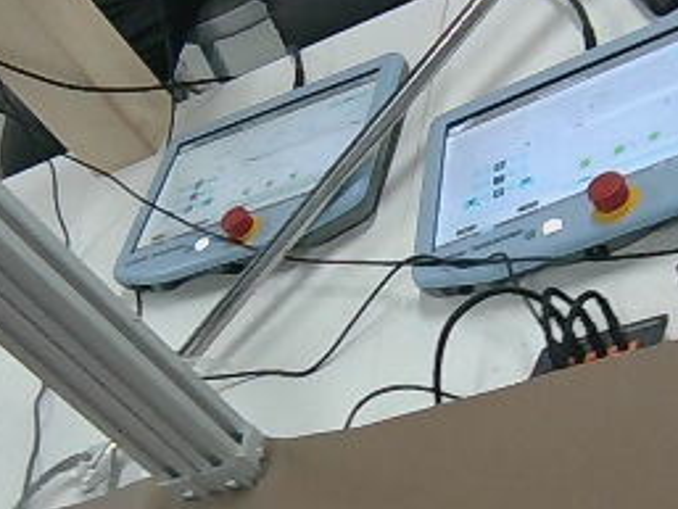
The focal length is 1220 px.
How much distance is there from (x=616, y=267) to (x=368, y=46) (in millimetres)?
528

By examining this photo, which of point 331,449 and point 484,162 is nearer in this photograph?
point 331,449

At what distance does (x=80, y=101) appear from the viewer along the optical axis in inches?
54.57

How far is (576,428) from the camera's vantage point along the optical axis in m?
0.625

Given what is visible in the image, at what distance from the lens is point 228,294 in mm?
1045

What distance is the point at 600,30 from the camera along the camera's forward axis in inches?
42.36

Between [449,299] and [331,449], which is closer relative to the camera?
[331,449]

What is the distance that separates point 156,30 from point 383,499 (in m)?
1.188

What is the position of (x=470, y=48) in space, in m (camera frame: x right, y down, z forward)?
(0.127, -0.195, 1.182)

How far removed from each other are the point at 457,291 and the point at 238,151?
394 millimetres

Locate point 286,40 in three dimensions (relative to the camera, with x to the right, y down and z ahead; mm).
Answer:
(-60, -254, 1515)

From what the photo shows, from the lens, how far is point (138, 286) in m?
1.220

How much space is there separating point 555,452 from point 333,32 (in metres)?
0.925

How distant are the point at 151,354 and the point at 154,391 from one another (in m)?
0.021

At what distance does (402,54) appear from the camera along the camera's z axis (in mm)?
1180

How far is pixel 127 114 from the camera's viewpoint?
1406 millimetres

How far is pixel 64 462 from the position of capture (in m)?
1.067

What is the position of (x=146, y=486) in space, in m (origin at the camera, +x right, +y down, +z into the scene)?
(-0.124, 0.151, 0.802)

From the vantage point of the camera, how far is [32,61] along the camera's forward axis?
4.486ft

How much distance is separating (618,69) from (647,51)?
0.026 meters
